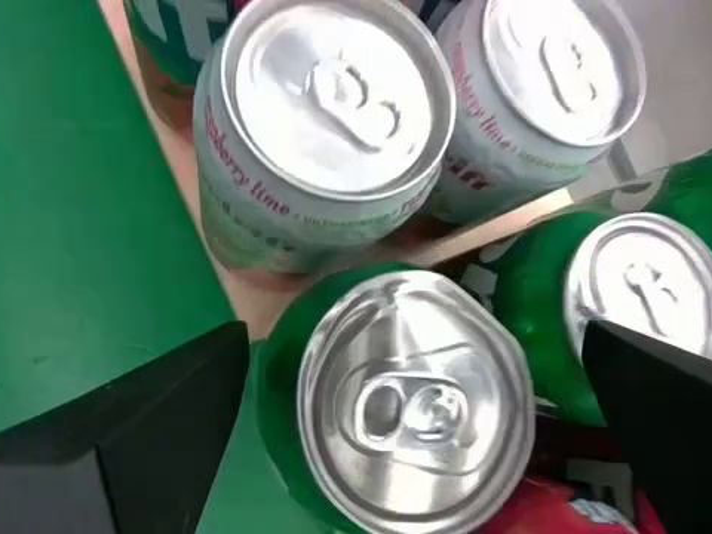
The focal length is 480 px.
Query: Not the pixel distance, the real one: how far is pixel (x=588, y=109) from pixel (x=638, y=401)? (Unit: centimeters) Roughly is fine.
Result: Roughly 8 centimeters in a straight line.
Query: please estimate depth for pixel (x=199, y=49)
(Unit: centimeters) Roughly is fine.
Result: Maybe 14 centimeters.
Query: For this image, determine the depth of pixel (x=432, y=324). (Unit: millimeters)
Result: The depth is 102 millimeters.
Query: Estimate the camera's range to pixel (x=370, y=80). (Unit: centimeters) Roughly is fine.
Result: Looks like 11 centimeters.
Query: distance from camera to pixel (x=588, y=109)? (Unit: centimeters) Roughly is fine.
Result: The depth is 13 centimeters.
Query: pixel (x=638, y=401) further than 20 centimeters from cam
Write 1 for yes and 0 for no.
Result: 0
